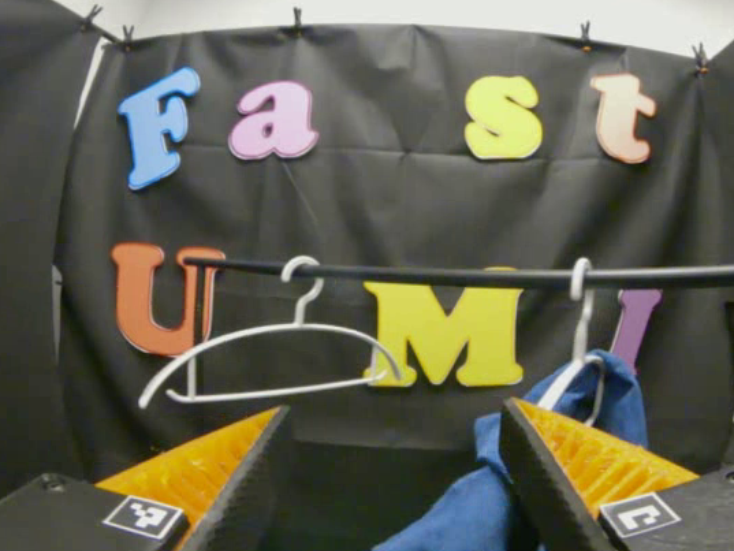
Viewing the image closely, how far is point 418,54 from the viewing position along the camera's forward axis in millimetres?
846

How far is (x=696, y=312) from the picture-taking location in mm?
734

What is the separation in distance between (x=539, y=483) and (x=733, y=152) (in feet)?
3.26

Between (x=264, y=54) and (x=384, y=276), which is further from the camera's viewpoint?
(x=264, y=54)

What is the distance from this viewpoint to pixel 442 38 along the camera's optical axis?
2.752 ft

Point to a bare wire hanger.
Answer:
(271, 350)

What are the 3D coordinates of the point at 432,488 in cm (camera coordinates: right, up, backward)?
(12.3, -50.9, -79.4)

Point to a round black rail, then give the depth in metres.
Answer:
(578, 275), 0.282 metres

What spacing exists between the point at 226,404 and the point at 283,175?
56.8cm

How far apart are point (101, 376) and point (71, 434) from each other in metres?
0.26

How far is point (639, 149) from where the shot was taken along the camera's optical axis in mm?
770

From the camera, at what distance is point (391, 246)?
2.774ft

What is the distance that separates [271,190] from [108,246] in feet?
1.45

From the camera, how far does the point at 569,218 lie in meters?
0.80

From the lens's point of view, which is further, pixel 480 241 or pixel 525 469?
pixel 480 241

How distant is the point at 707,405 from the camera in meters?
0.69

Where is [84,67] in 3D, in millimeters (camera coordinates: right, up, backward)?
(-763, 572, -829)

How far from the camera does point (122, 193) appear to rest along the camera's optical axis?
0.92 metres

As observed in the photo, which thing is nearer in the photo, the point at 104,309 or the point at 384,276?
the point at 384,276
